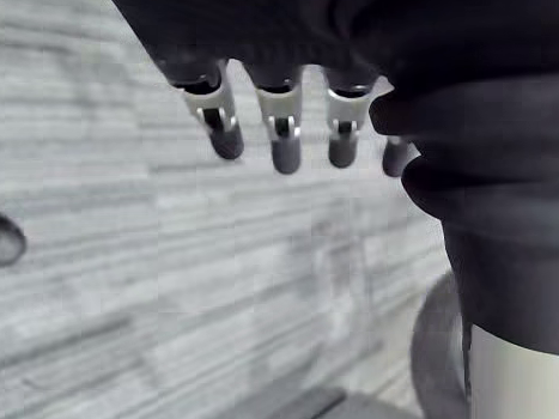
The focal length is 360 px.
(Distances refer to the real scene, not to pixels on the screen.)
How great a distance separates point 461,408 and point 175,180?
57.7 cm

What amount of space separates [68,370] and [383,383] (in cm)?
72.7

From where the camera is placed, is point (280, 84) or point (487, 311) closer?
point (487, 311)

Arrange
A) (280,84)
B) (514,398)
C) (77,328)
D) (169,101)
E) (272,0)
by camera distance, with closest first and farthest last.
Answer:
(514,398) < (272,0) < (280,84) < (77,328) < (169,101)

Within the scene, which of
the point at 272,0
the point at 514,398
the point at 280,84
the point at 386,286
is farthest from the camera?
the point at 386,286

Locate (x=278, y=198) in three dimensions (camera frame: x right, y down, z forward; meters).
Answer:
(-0.001, -0.022, 0.760)

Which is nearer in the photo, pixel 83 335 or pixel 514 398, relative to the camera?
pixel 514 398

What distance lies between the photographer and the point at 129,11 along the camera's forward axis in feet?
0.320

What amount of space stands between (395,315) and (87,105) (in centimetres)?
84.9

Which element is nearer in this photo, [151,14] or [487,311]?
[487,311]

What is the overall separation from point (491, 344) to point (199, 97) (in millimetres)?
125

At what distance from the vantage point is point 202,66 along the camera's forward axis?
0.382ft

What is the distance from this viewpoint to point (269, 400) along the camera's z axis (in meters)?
0.710

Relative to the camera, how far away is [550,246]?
0.049m

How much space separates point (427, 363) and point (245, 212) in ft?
1.368

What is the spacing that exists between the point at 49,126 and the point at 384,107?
0.590m

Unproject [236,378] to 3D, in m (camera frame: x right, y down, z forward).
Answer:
(-0.079, 0.317, 0.674)

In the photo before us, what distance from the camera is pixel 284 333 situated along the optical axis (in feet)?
2.437

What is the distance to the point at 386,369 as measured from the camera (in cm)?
92.9

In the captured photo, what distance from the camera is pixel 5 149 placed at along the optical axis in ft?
1.694

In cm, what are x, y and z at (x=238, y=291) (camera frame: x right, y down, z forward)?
(-7.5, 15.6, 69.0)

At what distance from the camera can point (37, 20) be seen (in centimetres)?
55.0

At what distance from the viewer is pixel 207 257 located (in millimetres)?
659
